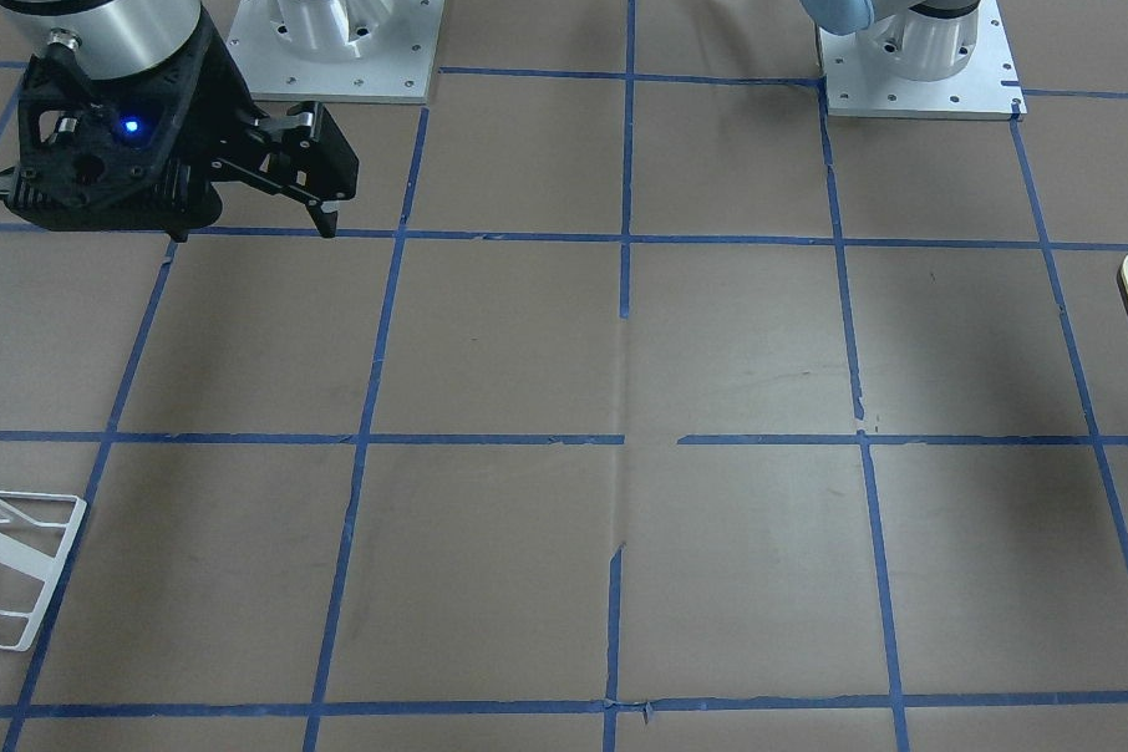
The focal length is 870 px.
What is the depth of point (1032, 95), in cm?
110.5
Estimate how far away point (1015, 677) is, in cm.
75.9
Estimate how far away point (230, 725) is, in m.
0.714
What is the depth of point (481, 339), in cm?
90.2
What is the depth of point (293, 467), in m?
0.828
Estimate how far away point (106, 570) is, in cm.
76.9
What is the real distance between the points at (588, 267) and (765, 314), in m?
0.200
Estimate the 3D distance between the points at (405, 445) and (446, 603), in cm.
15.8
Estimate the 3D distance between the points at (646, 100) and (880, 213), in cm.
32.1
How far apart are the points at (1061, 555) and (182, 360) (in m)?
0.881
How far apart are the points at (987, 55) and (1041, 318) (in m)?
0.386
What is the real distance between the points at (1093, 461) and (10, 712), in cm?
98.6
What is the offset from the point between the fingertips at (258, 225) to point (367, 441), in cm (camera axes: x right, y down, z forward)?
-3.3, 18.1, 27.8
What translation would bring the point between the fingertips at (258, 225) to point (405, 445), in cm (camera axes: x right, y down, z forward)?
0.2, 18.5, 28.0
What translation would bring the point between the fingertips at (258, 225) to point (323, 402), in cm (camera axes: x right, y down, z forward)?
-8.6, 14.6, 30.0
